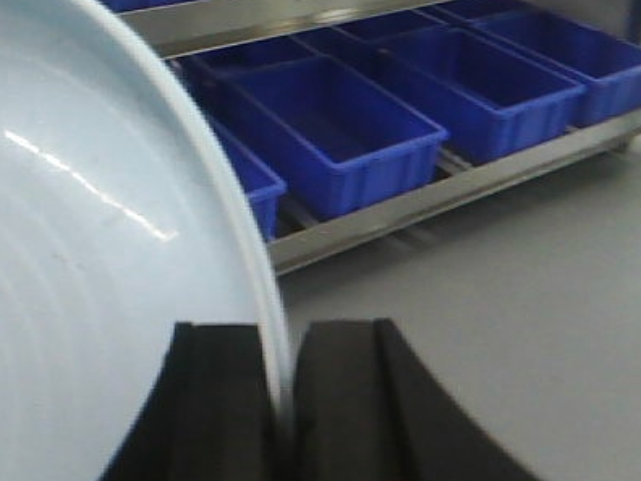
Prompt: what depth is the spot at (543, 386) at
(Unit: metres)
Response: 1.81 m

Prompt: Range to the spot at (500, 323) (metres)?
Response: 2.02 m

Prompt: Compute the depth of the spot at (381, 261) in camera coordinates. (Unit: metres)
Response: 2.26 m

